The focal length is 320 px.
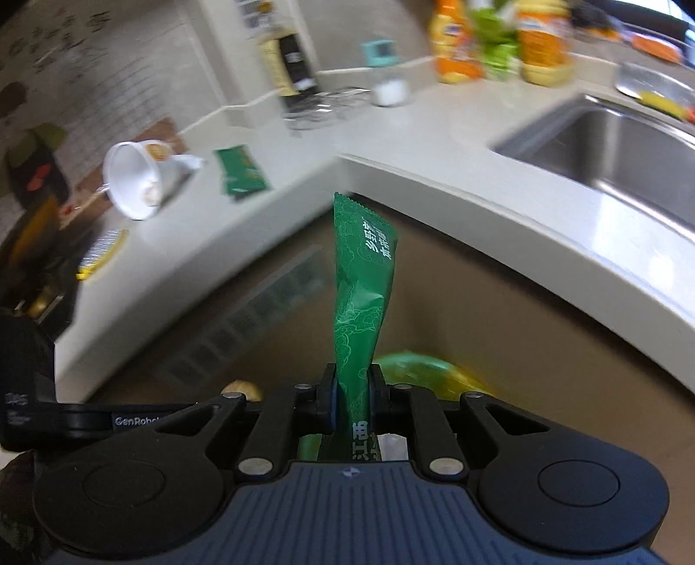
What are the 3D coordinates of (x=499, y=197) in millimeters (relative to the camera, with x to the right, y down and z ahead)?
(128, -82, 250)

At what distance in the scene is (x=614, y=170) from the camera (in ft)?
1.295

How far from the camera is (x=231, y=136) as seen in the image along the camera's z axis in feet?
2.157

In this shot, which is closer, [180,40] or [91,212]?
[180,40]

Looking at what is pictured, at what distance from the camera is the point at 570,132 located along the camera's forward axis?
1.253 feet

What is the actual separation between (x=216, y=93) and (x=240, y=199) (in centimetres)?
57.1

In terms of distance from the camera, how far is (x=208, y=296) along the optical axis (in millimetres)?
360

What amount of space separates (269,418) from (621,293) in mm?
239

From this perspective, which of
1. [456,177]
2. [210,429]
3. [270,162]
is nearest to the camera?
[210,429]

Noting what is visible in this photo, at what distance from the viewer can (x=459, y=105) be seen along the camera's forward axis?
41.8cm

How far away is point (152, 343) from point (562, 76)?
0.785 m

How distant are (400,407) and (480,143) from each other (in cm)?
33.4

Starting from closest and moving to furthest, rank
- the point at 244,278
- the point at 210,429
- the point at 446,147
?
the point at 210,429, the point at 446,147, the point at 244,278

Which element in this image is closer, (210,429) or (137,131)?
(210,429)

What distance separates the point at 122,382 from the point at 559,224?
0.507 metres

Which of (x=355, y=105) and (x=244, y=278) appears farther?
(x=355, y=105)

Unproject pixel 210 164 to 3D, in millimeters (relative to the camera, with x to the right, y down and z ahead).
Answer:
(-275, -249, 556)

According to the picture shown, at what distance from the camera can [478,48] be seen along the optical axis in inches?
18.21

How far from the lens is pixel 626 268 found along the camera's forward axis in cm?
16.8

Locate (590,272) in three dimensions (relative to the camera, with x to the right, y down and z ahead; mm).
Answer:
(177, -15, 191)

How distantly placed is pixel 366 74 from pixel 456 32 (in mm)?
200

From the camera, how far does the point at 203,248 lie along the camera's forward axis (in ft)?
1.095

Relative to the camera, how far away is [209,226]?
1.198ft
